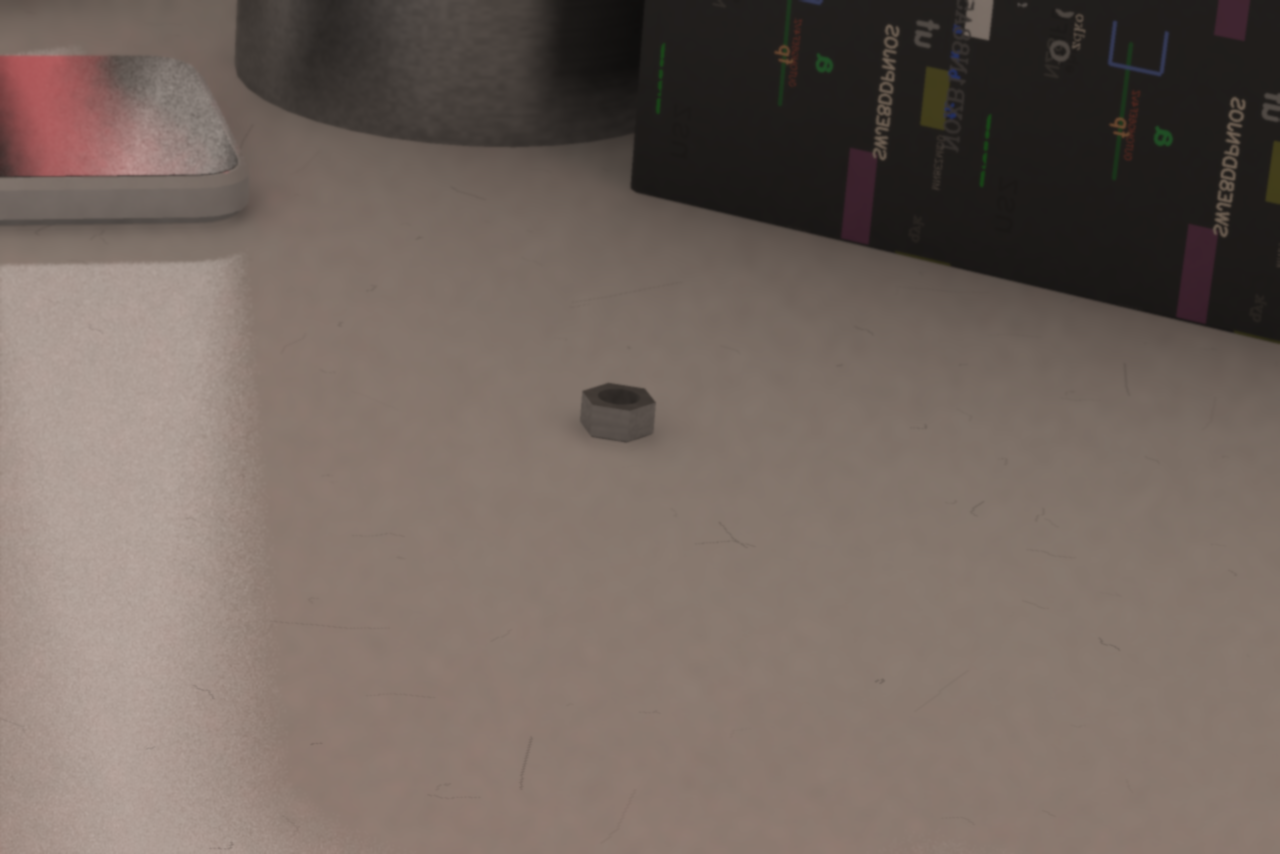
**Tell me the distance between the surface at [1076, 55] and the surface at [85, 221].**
My estimate is 0.162 metres.

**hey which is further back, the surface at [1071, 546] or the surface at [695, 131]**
The surface at [695, 131] is the farther one.

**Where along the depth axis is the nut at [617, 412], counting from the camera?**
It's 0.571 metres away.

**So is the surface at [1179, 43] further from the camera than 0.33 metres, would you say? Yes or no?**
yes

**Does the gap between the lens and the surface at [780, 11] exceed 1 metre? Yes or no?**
no

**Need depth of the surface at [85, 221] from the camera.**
It's 0.641 metres away.

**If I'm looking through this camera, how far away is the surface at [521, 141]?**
Looks like 0.696 metres.

